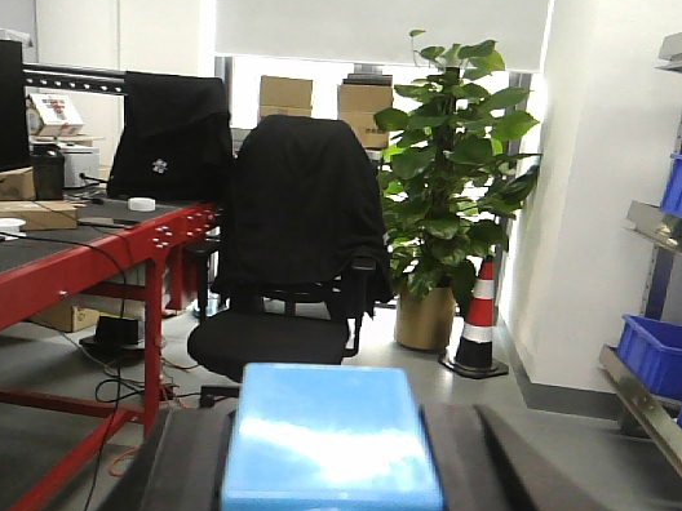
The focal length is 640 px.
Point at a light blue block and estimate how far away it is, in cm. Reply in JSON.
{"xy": [332, 443], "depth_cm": 8.9}
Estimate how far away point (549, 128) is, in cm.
259.8
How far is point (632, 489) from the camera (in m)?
2.004
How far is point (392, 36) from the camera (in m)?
2.946
